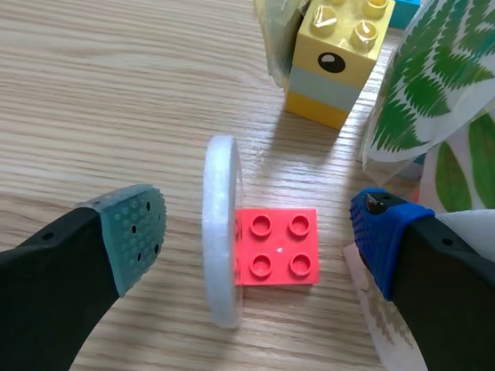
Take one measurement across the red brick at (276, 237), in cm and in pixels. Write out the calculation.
Actual size ≈ 3.4 cm
Opposite edges: (276, 208), (276, 285)
Size in the image = 285 − 208 = 77 px
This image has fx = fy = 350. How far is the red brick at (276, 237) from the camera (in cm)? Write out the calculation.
Depth = focal length × actual size ÷ size in the image = 350 × 3.4 ÷ 77 = 15.5 cm
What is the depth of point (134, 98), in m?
0.181
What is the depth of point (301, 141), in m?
0.185
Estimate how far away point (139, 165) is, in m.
0.172
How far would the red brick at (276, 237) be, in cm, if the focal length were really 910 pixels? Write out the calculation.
Depth = focal length × actual size ÷ size in the image = 910 × 3.4 ÷ 77 = 40.2 cm
